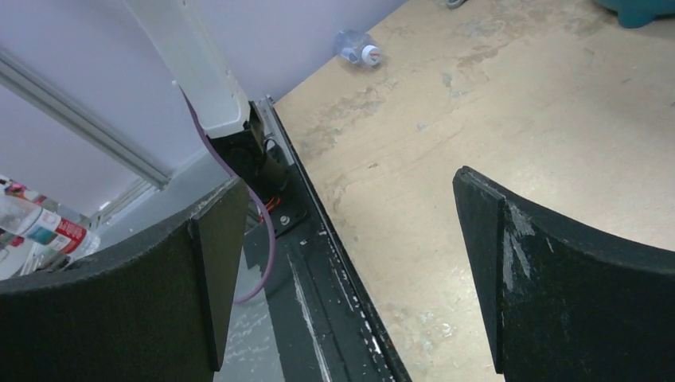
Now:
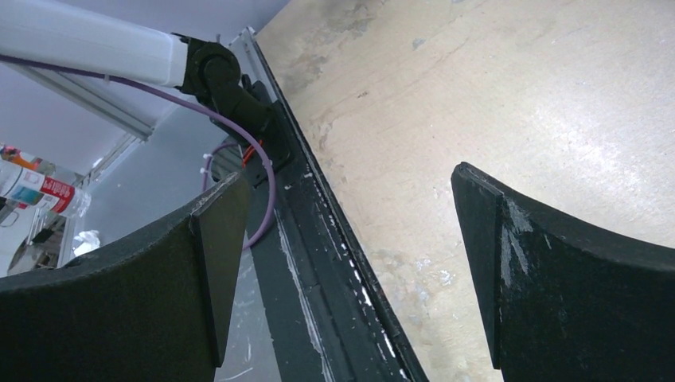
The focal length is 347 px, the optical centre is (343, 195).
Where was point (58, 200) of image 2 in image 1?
[70, 241]
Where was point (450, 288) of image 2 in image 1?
[451, 339]
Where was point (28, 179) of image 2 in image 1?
[46, 219]
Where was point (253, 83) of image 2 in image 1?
[271, 146]
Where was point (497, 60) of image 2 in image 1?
[488, 148]
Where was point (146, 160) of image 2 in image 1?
[161, 207]
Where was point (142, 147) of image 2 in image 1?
[158, 195]
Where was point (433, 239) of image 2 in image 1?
[435, 296]
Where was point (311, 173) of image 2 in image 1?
[325, 231]
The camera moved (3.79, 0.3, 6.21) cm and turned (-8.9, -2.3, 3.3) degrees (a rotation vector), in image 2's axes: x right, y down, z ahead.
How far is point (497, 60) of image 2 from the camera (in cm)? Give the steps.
In image 1: (488, 148)
Lens distortion: small
Without the rotation = (488, 148) rotated by (8.9, 2.3, -3.3) degrees = (506, 81)
Shift in y = 81 − 60 = 21 px
Pixels from centre = 81 − 195 = -114 px
Depth = (focal length × move down − pixels from centre × move ahead) ÷ shift = (347 × 0.3 − (-114) × 6.21) ÷ 21 = (104.1 − (-707.94)) ÷ 21 = 812.04 ÷ 21 = 38.7 cm
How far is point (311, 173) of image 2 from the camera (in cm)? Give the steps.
In image 1: (325, 231)
Lens distortion: small
Without the rotation = (325, 231) rotated by (8.9, 2.3, -3.3) degrees = (340, 178)
Shift in x = 340 − 311 = 29 px
Pixels from centre = 340 − 343 = -3 px
Depth = (focal length × move right − pixels from centre × move ahead) ÷ shift = (347 × 3.79 − (-3) × 6.21) ÷ 29 = (1315.13 − (-18.63)) ÷ 29 = 1333.76 ÷ 29 = 46.0 cm
